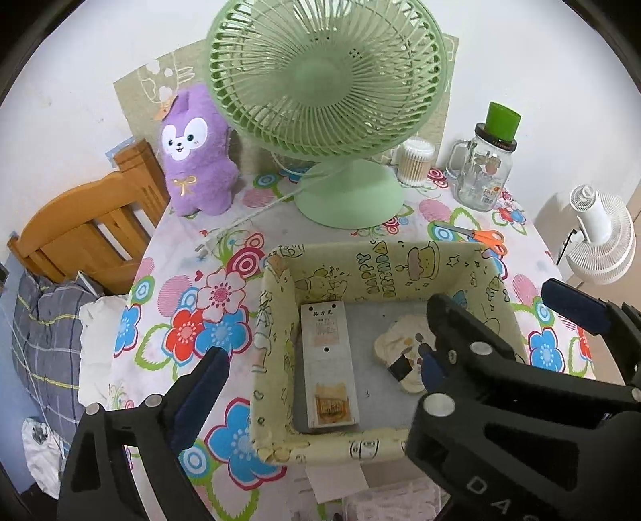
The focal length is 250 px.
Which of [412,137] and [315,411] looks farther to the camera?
[412,137]

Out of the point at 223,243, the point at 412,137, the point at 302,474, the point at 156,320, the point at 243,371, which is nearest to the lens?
the point at 302,474

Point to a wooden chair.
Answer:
(88, 229)

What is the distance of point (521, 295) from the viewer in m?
0.257

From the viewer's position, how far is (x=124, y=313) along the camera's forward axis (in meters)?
0.279

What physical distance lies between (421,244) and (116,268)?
2.715 ft

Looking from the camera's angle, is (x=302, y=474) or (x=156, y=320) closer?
(x=302, y=474)

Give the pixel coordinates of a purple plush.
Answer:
(196, 160)

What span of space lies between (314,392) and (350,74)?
259mm

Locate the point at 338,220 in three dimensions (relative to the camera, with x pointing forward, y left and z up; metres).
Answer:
(0.346, -0.025, 0.056)

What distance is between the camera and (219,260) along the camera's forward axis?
0.324m

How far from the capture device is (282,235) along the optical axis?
0.344 metres

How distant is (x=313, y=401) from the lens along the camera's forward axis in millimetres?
184

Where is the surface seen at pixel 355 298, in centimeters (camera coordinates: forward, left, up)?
(24.3, -3.5, -3.8)

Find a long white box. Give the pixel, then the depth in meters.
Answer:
[327,361], 0.206 meters

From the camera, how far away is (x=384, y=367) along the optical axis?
0.216 m

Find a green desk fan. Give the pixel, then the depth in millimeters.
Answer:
(345, 193), 357 millimeters

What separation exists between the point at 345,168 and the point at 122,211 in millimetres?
509

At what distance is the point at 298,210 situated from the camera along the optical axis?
1.230ft

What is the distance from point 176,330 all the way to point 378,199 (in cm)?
33.4

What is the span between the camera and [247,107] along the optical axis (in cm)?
19.1

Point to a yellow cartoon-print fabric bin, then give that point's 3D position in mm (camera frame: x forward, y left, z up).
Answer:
(381, 265), at (209, -52, -4)
